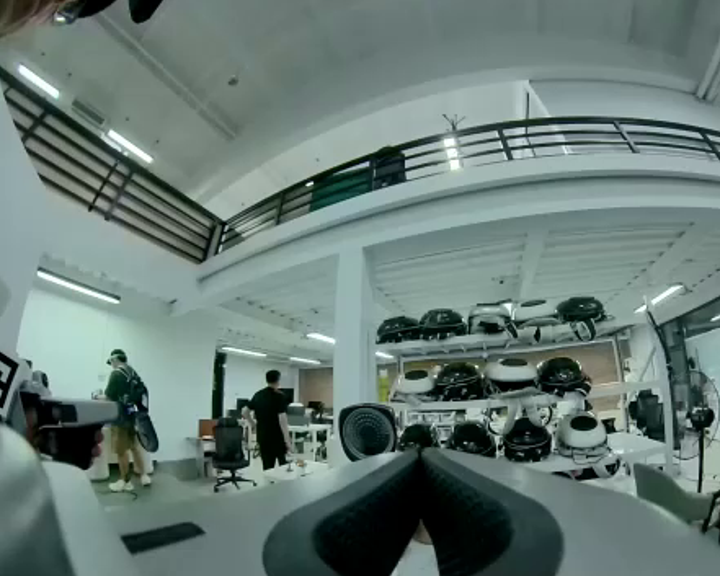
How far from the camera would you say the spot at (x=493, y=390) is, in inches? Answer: 52.2 inches
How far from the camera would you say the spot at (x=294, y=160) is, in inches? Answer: 170.3 inches
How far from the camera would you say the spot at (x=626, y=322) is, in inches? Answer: 38.8 inches
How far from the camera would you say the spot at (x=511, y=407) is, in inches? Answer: 45.2 inches
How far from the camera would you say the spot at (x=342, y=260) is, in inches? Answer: 82.6 inches
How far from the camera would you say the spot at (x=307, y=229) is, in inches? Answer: 91.8 inches
